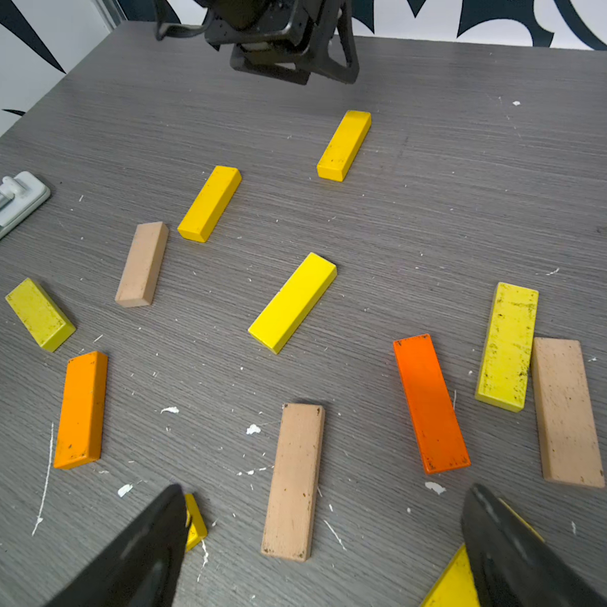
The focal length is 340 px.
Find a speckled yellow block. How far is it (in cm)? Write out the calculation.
Location: (502, 380)
Endpoints: (498, 406), (516, 286)
Apparent size = sqrt((516 - 498)^2 + (406 - 286)^2) = 121 px
Physical size ≈ 8.8 cm
Depth = focal length * physical size / apparent size = 340 * 8.8 / 121 = 24.7 cm
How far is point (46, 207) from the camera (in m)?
0.441
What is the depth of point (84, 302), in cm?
35.6
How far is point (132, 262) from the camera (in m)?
0.348
